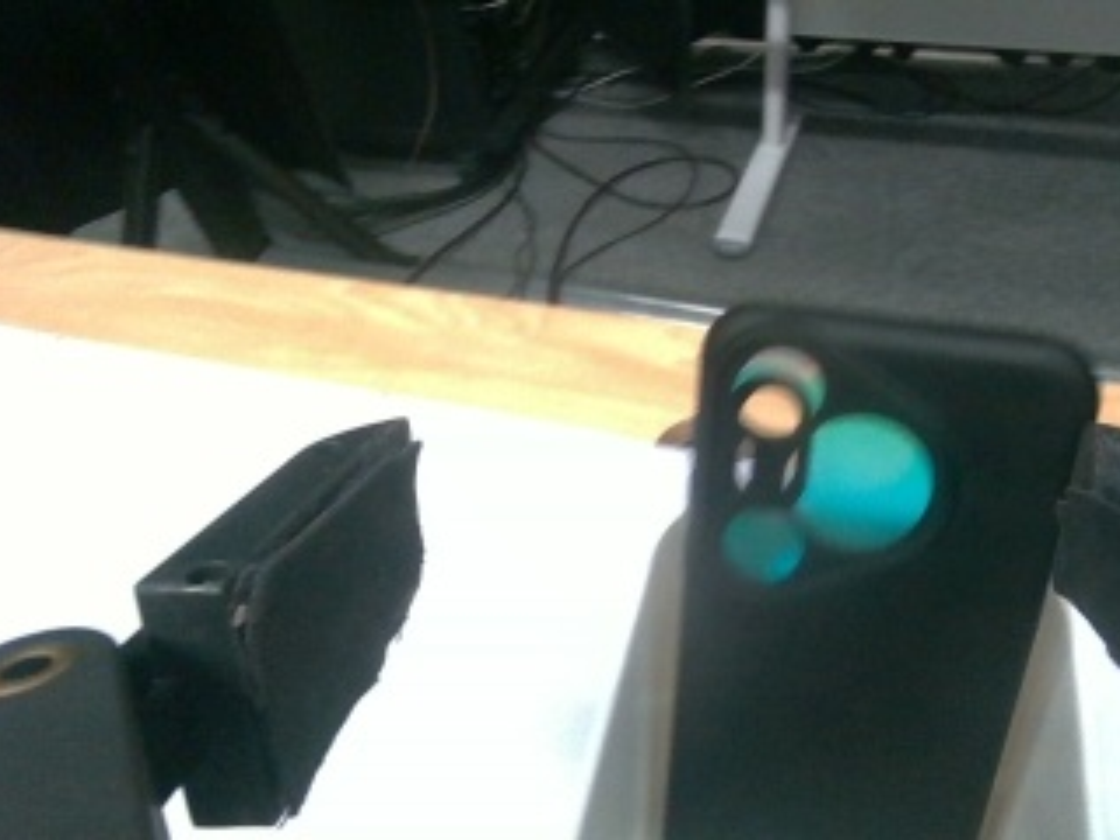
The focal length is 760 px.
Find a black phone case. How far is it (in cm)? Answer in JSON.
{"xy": [876, 526], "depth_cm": 15.6}
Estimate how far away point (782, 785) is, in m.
0.182
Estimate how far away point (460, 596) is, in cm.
28.4
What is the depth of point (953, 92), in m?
1.764
